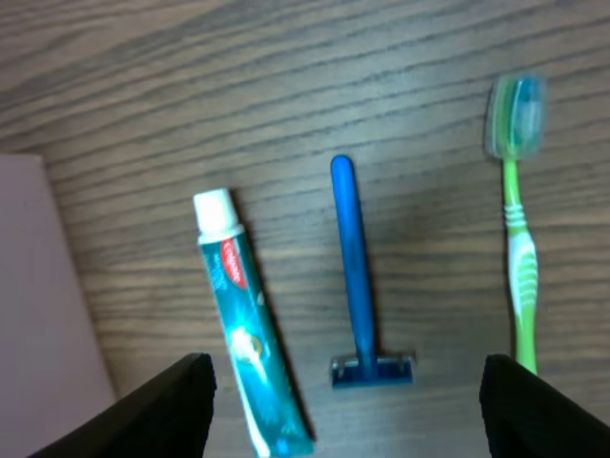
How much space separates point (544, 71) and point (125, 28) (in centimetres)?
19.9

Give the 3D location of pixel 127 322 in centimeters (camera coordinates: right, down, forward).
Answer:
(-9.5, 5.1, 23.2)

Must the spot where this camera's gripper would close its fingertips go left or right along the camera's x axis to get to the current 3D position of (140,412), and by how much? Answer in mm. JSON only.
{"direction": "left", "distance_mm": 35}

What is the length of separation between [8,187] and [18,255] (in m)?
0.032

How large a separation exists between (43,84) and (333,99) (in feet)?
0.489

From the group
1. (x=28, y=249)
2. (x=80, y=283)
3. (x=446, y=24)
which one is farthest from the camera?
(x=80, y=283)

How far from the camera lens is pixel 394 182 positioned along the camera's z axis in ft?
0.635

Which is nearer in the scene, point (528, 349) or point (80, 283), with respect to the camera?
point (528, 349)

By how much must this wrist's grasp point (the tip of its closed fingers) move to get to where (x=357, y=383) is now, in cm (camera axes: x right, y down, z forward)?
(1.8, 4.2, 10.8)

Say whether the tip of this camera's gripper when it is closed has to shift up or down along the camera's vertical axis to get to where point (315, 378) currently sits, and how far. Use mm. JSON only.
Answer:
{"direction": "down", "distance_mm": 44}

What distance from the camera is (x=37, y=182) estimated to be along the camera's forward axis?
21.8 cm

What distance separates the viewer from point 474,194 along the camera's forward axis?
18.7cm

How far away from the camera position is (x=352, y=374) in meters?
0.206

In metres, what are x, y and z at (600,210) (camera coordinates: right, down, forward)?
(0.136, -0.008, 0.177)

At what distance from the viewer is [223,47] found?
20.0 cm

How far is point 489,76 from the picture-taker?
0.179 metres

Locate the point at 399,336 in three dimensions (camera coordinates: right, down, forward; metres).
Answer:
(0.048, 0.054, 0.205)

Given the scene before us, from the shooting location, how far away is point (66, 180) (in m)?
0.226

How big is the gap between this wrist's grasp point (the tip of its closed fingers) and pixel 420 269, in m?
0.115

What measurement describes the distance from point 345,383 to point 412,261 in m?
0.069

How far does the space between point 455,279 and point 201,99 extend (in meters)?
0.152

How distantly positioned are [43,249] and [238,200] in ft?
0.321

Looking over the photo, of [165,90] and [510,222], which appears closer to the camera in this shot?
[510,222]

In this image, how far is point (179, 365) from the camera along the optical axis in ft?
0.287

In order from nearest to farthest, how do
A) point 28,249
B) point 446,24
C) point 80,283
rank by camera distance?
point 446,24 < point 28,249 < point 80,283

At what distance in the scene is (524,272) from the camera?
6.93 inches

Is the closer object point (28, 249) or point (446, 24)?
point (446, 24)
